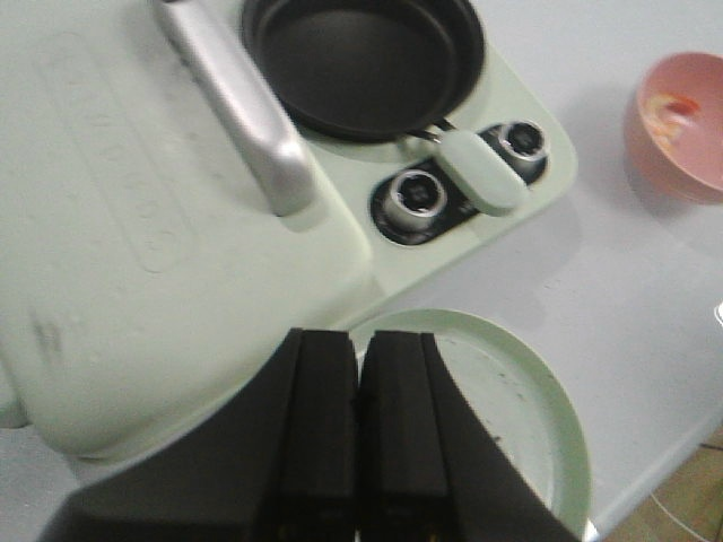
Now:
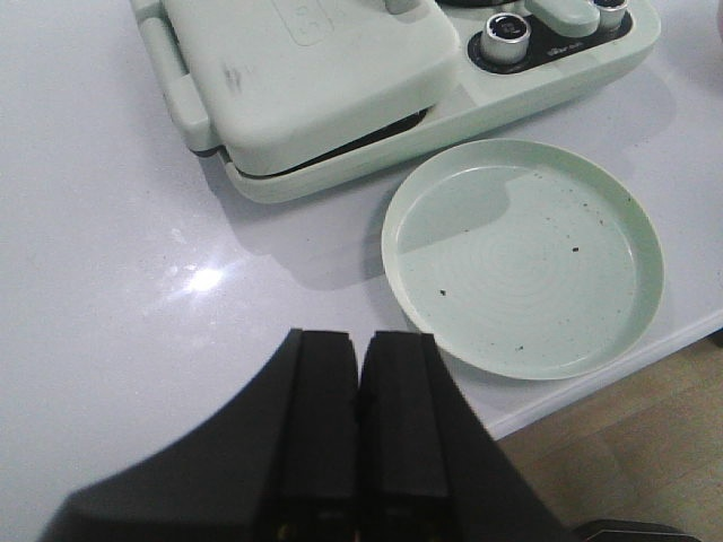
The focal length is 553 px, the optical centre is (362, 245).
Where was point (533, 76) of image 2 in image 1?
[447, 244]
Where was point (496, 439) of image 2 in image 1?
out of view
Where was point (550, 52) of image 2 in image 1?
[463, 208]
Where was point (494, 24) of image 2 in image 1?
[402, 188]
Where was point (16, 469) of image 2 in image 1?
out of view
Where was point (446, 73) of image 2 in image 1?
[355, 295]
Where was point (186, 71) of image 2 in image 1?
out of view
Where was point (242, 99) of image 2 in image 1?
[68, 374]
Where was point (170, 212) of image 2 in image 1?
out of view
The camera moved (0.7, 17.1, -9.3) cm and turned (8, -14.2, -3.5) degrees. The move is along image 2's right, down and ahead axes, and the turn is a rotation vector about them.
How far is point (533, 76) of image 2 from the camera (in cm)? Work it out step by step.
In image 1: (447, 244)
Lens distortion: small
Corrected for the turn = (447, 244) rotated by (-8, 14.2, 3.5) degrees = (595, 335)
Parallax in y = 335 - 76 = 259 px
Pixels from centre = 335 - 245 = 90 px
Depth = (focal length * move down - pixels from centre * move ahead) / parallax = (553 * 17.1 - 90 * (-9.3)) / 259 = (9456.3 - (-837)) / 259 = 10293.3 / 259 = 39.7 cm
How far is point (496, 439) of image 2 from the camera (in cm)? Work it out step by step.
In image 1: out of view, so can't triangulate
Depth ≈ 33.3 cm
